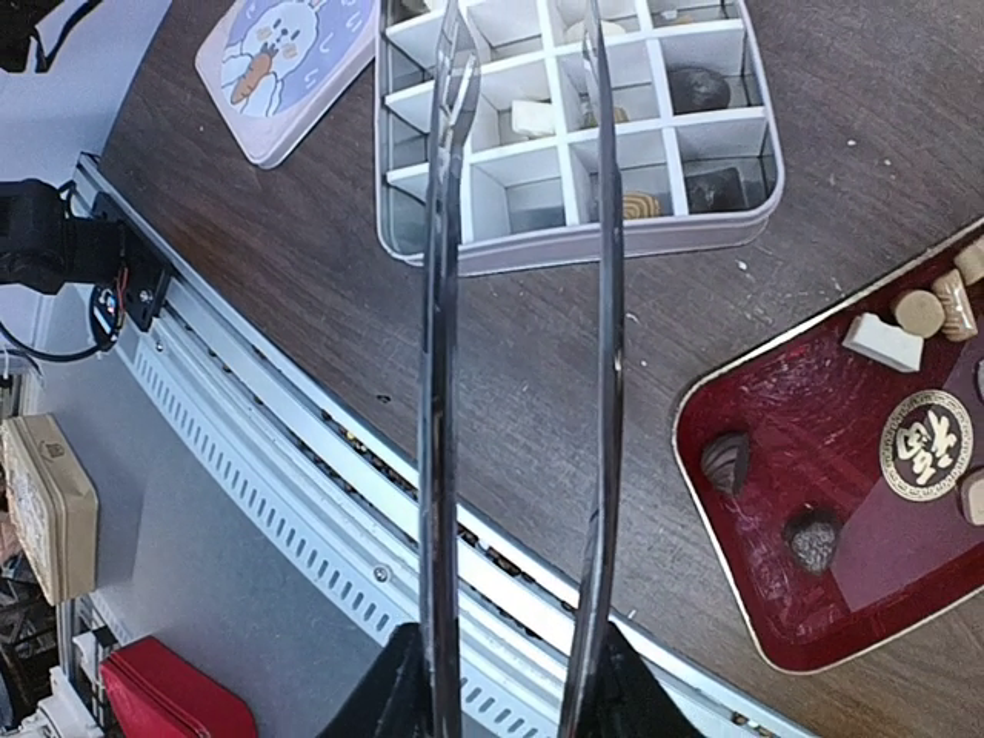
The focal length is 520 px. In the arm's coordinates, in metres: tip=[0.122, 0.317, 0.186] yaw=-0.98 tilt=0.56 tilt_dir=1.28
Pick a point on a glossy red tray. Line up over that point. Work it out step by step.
Glossy red tray: at (815, 403)
Going straight down, the gripper lands at: (635, 474)
Offset right in the picture ≈ 0.091 m
Offset up in the picture ≈ 0.034 m
Picture right, in the arm's axes = (cos(yaw), sin(yaw)) = (cos(-0.98), sin(-0.98)) = (0.557, -0.830)
Picture up, in the arm's axes = (-sin(yaw), cos(yaw)) = (0.830, 0.557)
Move = offset right × picture right + offset up × picture up = 0.091 × (0.557, -0.830) + 0.034 × (0.830, 0.557) = (0.079, -0.057) m
Target = tip + move = (0.122, 0.317) + (0.079, -0.057) = (0.201, 0.260) m
Distance to move = √(0.079² + (-0.057)²) = 0.097 m
Lined up already (within 0.02 m)? 0.097 ≥ 0.02, so no
